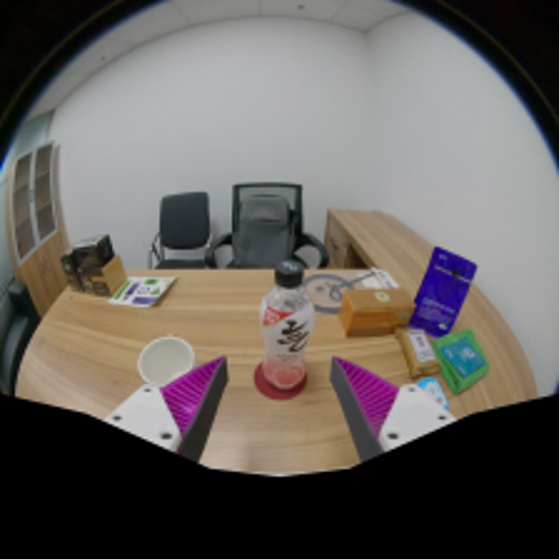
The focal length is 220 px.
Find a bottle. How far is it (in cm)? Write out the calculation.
Pixel: (285, 310)
Opposite edges: (260, 324), (313, 324)
Size in pixels = 313 - 260 = 53 px
True size: about 6.0 cm
Depth = focal length * true size / size in pixels = 220 * 6.0 / 53 = 24.9 cm
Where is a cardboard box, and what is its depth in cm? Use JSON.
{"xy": [363, 310], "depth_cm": 38.6}
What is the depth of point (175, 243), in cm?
138.7
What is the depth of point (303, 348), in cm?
26.6
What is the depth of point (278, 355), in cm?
26.5
